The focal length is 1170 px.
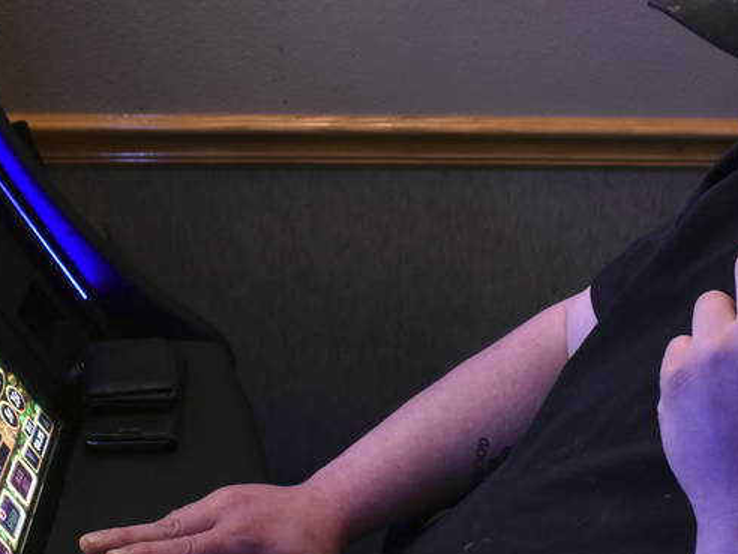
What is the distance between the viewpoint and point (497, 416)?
1.28 metres

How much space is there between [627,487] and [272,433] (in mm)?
1061

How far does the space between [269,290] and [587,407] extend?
2.81ft

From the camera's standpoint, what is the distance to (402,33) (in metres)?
1.66

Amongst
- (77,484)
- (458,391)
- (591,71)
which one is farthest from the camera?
(591,71)

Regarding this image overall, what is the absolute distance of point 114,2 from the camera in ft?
5.37

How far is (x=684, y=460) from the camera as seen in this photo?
33.1 inches

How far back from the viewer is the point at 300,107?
172cm

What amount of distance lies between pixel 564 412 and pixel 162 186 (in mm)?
873

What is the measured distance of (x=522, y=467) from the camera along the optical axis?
112 cm

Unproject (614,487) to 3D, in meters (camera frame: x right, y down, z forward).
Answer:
(0.22, 0.18, 1.01)

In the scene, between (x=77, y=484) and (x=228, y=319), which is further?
(x=228, y=319)

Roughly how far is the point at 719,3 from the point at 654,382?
34cm

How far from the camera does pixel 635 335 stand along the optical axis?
1.12 meters

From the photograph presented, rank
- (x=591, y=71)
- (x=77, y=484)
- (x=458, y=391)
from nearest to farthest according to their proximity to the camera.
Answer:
(x=77, y=484) < (x=458, y=391) < (x=591, y=71)

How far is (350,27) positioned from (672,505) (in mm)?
928

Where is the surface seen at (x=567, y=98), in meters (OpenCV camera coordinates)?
(0.30, -0.26, 1.72)

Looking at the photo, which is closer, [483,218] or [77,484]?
[77,484]

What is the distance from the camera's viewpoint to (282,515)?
107 centimetres

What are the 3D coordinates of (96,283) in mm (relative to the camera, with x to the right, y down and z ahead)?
(-296, 7, 1293)

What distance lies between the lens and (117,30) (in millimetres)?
1656

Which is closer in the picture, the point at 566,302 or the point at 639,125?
the point at 566,302

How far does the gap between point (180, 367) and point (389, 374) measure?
2.48ft
